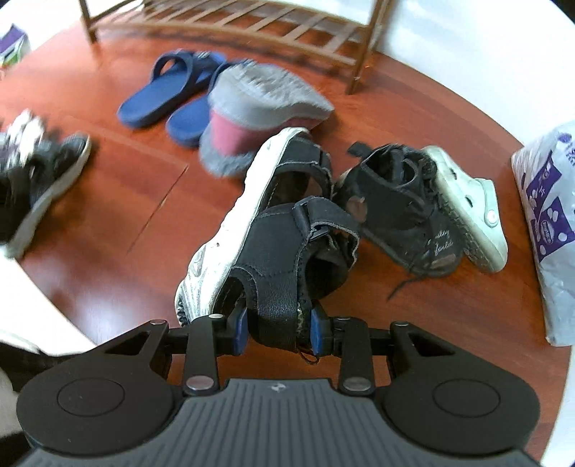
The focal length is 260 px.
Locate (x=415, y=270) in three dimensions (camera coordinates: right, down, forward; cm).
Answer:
(14.2, 3.3, 25.4)

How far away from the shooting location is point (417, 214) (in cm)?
20.7

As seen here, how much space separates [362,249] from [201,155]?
189mm

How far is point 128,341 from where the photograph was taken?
7.4cm

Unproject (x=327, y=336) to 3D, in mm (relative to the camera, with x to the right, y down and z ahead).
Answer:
(16, 34, 89)

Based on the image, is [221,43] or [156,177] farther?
[221,43]

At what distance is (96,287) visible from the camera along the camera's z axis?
0.742ft

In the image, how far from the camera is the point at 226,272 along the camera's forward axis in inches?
5.21

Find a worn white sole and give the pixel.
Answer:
[232,230]

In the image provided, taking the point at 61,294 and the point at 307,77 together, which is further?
the point at 307,77

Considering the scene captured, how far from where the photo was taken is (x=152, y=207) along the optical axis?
26.7 centimetres

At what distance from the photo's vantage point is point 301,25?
381mm

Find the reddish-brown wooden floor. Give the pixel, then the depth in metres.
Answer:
(107, 200), 0.263 metres

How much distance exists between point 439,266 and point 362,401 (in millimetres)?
245

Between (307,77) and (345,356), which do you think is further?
(307,77)

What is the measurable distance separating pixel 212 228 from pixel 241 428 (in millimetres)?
236

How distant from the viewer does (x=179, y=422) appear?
4.1 cm

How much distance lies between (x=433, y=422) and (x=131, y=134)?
0.396 meters

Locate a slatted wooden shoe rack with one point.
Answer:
(251, 25)

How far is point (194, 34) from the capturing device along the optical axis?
1.395ft
